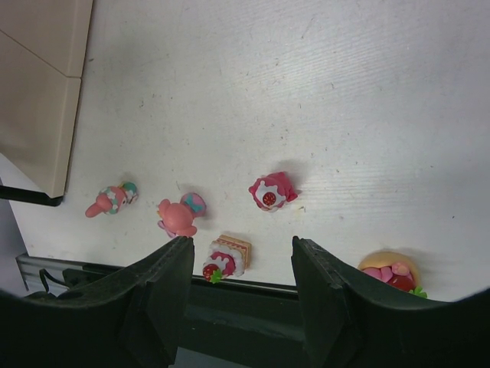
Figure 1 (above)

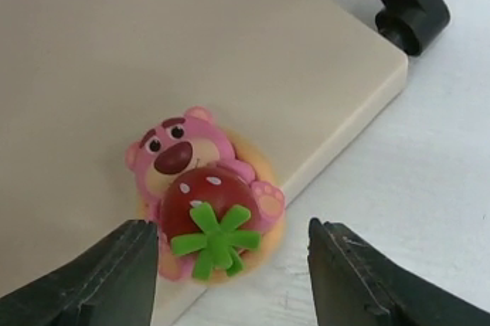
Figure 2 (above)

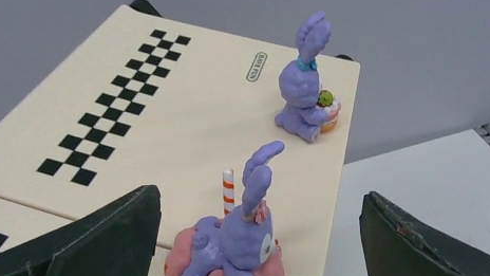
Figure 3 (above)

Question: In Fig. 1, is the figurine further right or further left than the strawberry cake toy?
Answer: left

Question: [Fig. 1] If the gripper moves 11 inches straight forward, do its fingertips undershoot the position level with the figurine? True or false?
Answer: False

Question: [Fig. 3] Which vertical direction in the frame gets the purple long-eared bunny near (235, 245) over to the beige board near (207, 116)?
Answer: up

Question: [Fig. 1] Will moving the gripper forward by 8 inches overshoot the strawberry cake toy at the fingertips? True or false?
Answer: True

